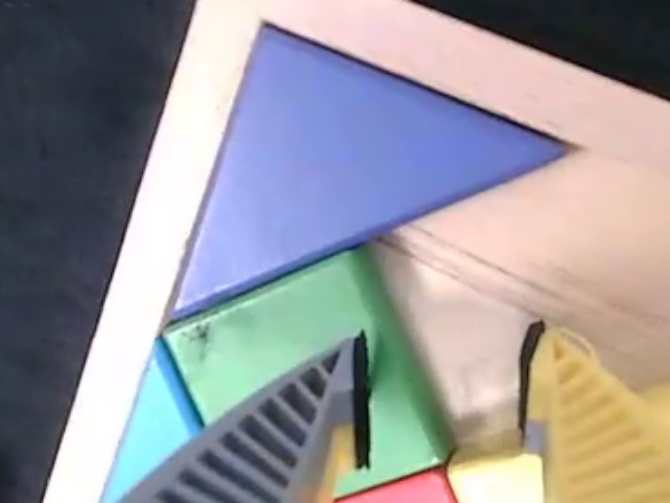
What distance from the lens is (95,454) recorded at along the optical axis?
0.475 ft

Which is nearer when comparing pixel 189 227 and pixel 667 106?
pixel 667 106

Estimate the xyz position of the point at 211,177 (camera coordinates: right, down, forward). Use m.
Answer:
(-0.019, -0.011, 0.129)

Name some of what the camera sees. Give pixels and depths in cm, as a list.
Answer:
- blue triangle (338, 162): 12.2 cm

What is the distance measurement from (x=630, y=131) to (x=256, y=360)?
66 millimetres

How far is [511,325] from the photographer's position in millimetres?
123

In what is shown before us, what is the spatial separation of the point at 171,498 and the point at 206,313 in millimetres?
43

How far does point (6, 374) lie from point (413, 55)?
91 mm

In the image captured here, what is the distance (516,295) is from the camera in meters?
0.122

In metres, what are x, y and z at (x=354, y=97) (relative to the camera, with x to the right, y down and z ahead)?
(0.003, -0.022, 0.120)

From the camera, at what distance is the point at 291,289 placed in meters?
0.127

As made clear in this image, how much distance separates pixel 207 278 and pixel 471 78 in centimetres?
5.1

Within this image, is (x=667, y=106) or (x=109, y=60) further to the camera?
(x=109, y=60)

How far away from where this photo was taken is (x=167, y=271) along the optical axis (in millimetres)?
134

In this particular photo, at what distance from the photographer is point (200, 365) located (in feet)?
0.443

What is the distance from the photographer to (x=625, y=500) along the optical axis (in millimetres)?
92

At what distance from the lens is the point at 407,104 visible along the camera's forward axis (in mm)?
118
